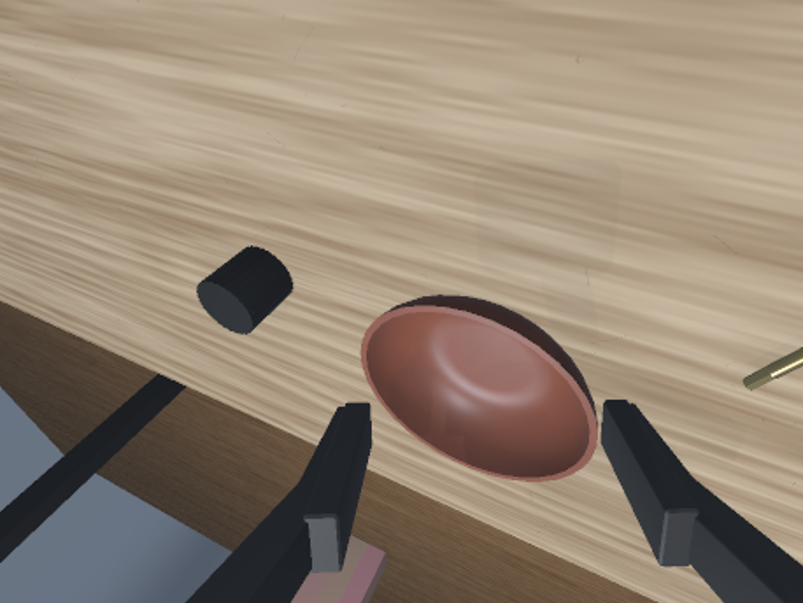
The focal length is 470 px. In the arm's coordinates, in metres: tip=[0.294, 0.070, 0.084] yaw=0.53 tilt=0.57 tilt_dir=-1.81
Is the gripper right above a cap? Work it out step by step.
Cap: at (246, 290)
Spot straight below the gripper: (551, 267)
Offset right in the image: about -0.138 m
Offset up in the image: about -0.042 m
Image right, in the arm's axes = (cos(yaw), sin(yaw)) = (cos(0.53), sin(0.53)) = (0.863, 0.506)
Image up, in the arm's axes = (-sin(yaw), cos(yaw)) = (-0.506, 0.863)
Move = offset right * image right + offset up * image up = -0.138 * (0.863, 0.506) + (-0.042) * (-0.506, 0.863) = (-0.098, -0.106) m
New position = tip + move = (0.294, 0.070) + (-0.098, -0.106) = (0.196, -0.036) m
Length of the move = sqrt((-0.098)^2 + (-0.106)^2) = 0.144 m
Lined up (within 0.02 m)? 0.144 >= 0.02, so no
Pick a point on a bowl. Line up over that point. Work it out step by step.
Bowl: at (481, 388)
Spot straight below the gripper: (551, 267)
Offset right in the image: about -0.024 m
Offset up in the image: about -0.082 m
Image right, in the arm's axes = (cos(yaw), sin(yaw)) = (cos(0.53), sin(0.53)) = (0.863, 0.506)
Image up, in the arm's axes = (-sin(yaw), cos(yaw)) = (-0.506, 0.863)
Move = offset right * image right + offset up * image up = -0.024 * (0.863, 0.506) + (-0.082) * (-0.506, 0.863) = (0.021, -0.083) m
New position = tip + move = (0.294, 0.070) + (0.021, -0.083) = (0.315, -0.013) m
Length of the move = sqrt(0.021^2 + (-0.083)^2) = 0.086 m
Lined up to begin with (within 0.02 m)? 0.086 >= 0.02, so no
